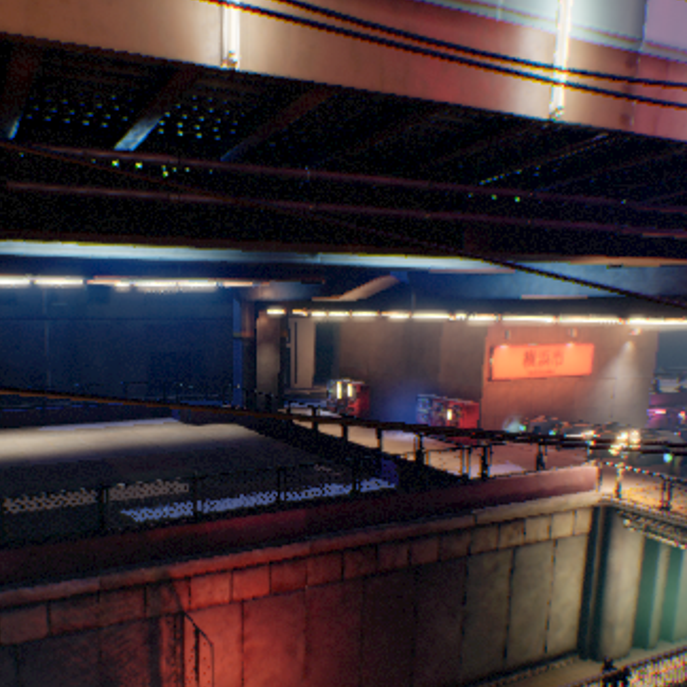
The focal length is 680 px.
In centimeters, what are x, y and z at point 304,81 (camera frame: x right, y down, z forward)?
(-54, -300, 847)

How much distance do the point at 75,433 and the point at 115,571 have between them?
764 inches

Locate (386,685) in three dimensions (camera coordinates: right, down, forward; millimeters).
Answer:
(1348, 10922, 20725)

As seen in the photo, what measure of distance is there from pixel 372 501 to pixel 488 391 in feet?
48.6

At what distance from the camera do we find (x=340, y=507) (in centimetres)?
1953

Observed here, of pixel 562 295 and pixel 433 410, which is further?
pixel 433 410

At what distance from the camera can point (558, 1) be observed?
1054 cm

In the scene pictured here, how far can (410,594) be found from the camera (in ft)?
68.9

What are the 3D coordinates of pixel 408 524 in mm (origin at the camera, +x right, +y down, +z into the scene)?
(1864, 5577, 20504)

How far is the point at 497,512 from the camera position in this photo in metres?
22.5

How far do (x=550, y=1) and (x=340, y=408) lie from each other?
32458 mm

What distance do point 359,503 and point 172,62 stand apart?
1473 centimetres

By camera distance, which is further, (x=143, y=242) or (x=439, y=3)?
(x=143, y=242)

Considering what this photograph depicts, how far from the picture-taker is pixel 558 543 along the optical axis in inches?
966

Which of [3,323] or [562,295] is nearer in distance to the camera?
[562,295]

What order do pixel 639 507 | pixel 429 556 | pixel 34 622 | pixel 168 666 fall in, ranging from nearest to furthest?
pixel 34 622
pixel 168 666
pixel 429 556
pixel 639 507

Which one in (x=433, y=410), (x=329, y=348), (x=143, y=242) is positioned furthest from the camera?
(x=329, y=348)

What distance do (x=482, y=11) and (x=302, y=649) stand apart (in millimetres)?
16240

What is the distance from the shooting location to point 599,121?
11.3 meters

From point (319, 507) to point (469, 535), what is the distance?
5.80m

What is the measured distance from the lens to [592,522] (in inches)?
992

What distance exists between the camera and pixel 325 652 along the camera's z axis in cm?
1935

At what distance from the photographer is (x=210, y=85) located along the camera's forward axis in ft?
30.0
